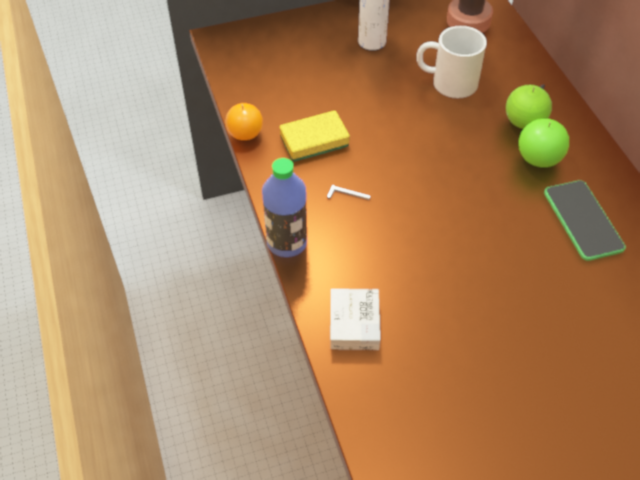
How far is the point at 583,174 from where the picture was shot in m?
1.393

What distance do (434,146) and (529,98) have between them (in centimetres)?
18.0

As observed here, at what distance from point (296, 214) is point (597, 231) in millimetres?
487

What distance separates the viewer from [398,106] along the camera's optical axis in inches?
58.91

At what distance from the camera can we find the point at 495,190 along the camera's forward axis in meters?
1.372

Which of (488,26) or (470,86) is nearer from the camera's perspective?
(470,86)

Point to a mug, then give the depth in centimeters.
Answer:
[453, 67], 145.7 centimeters

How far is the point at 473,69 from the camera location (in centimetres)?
146.3

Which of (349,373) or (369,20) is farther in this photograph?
(369,20)

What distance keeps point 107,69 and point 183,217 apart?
719 millimetres

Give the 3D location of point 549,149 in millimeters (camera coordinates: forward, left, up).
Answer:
(1349, -378, 149)

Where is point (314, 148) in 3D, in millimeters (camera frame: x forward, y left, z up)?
(1406, 9, 157)

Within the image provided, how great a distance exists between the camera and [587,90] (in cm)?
165.8

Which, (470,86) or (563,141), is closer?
(563,141)

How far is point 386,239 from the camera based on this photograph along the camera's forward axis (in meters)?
1.310

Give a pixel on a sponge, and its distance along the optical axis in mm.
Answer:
[314,136], 1413 mm

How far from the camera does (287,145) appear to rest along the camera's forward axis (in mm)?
1414

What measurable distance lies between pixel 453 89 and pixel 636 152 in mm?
375

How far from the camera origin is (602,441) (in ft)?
3.612
